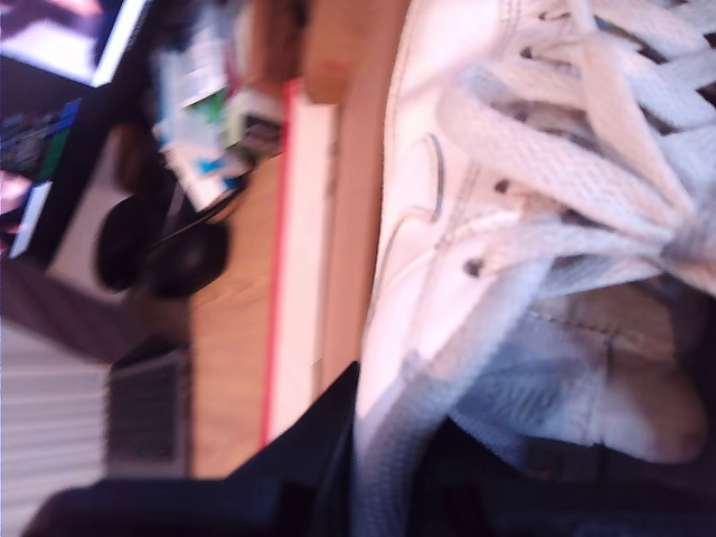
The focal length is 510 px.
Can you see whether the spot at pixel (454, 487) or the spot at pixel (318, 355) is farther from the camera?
the spot at pixel (318, 355)
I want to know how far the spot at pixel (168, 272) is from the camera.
about 27.9 inches
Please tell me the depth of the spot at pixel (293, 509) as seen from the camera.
about 2.4 inches
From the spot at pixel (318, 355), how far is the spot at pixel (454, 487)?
about 14.3 inches
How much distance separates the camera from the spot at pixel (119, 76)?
about 22.3 inches
